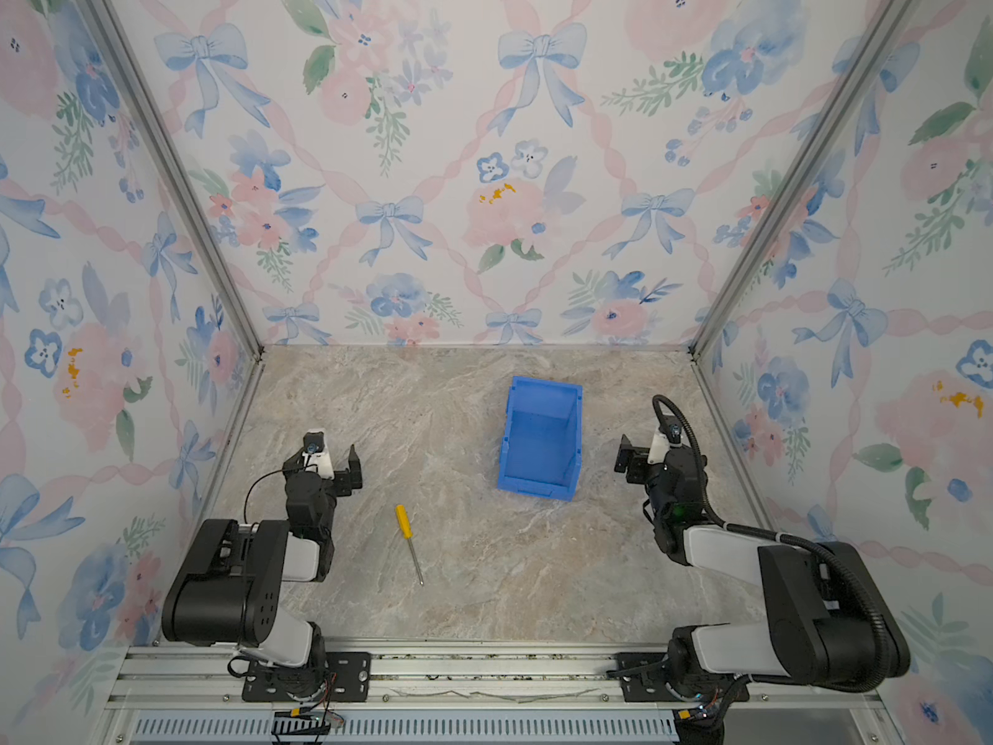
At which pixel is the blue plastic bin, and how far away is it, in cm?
(543, 428), 106.4 cm
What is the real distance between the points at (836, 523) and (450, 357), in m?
0.851
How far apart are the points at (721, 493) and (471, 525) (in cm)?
52.7
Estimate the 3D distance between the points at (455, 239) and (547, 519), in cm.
62.8
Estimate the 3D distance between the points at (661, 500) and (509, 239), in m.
0.619
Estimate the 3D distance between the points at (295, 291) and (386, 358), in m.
0.273
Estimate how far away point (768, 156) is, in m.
0.880
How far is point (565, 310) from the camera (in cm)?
117.1
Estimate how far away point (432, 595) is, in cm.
84.3
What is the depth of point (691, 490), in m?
0.693
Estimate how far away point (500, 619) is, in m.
0.817
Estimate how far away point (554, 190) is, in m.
0.936
